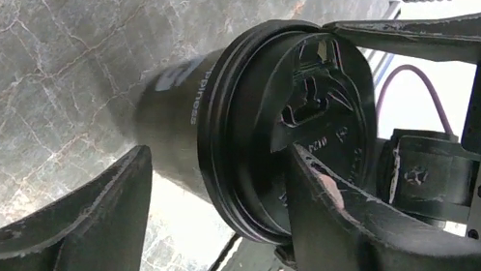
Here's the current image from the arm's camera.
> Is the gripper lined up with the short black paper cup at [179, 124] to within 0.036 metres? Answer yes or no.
Yes.
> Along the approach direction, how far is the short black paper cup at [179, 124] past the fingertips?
About 0.018 metres.
